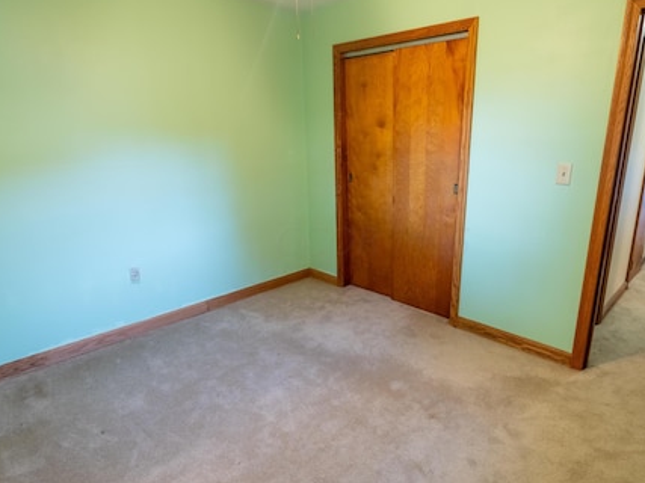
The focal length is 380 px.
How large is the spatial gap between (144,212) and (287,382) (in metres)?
1.50

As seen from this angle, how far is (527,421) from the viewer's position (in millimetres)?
1722

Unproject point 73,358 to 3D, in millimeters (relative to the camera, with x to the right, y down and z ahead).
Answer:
(-1500, 722, 2600)

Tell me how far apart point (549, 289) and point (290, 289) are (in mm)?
2149

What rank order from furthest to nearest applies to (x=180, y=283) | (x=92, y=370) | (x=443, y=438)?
(x=180, y=283)
(x=92, y=370)
(x=443, y=438)

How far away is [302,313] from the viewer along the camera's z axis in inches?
119

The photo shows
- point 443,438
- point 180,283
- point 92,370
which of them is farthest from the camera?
point 180,283

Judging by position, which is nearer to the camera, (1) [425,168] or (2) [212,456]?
(2) [212,456]

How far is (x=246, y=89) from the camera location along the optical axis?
3040 mm

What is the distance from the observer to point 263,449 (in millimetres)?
1740

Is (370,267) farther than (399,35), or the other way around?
(370,267)

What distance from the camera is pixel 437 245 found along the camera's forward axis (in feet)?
9.00

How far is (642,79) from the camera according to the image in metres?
2.21

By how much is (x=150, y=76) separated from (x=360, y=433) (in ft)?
8.07

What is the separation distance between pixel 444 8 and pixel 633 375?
8.05ft

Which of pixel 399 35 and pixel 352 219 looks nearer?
pixel 399 35

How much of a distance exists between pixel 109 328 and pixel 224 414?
1208 millimetres

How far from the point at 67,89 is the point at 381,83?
1.94m

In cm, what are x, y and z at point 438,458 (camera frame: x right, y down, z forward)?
(51, 93, 158)

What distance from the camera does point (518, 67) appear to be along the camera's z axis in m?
2.02

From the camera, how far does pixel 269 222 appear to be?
134 inches

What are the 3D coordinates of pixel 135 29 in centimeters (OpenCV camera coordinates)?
(-111, -129, 251)

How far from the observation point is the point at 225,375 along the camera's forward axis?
7.60 ft
